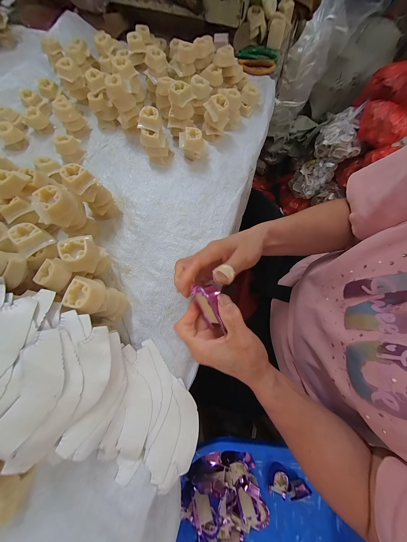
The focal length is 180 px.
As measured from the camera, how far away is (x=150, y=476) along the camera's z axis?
0.661 feet

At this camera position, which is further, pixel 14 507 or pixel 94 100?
pixel 94 100

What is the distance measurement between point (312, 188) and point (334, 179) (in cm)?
13.7

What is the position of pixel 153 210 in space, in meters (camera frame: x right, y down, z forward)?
(-0.090, -0.109, 0.320)

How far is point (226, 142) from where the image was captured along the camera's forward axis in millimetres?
372

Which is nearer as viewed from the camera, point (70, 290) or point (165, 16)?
point (70, 290)

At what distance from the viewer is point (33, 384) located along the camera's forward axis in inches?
6.57

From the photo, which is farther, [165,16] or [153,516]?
[165,16]

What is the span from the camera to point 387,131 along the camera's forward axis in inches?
30.93

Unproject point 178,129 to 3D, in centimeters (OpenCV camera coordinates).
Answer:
(-4.9, -27.9, 34.8)

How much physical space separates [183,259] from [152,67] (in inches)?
16.33

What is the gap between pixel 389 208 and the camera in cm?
21.1

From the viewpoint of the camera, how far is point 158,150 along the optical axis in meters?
0.331

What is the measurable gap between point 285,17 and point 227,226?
0.626m

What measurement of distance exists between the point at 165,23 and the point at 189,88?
415 mm

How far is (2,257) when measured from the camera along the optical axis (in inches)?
8.15

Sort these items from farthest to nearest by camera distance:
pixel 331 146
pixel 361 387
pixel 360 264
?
pixel 331 146, pixel 360 264, pixel 361 387

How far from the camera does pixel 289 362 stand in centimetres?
31.7

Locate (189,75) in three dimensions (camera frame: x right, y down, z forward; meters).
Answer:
(-0.030, -0.410, 0.371)

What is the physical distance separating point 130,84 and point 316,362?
575 mm

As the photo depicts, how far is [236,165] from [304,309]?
0.298 meters

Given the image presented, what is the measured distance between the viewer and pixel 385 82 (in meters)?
0.780

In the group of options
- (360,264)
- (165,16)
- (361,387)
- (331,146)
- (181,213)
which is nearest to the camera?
(361,387)
